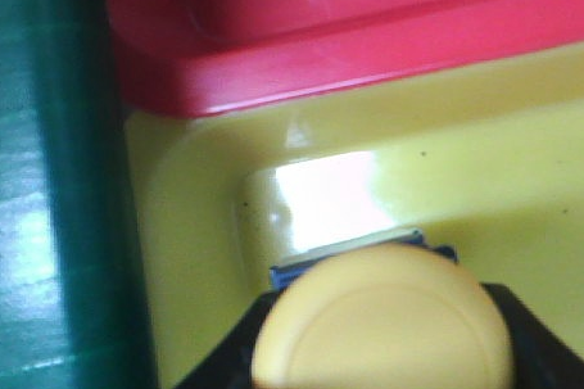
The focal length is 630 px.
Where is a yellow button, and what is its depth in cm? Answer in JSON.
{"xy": [383, 357], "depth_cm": 8.4}
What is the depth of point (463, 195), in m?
0.17
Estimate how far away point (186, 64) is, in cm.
15.1
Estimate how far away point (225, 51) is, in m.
0.15
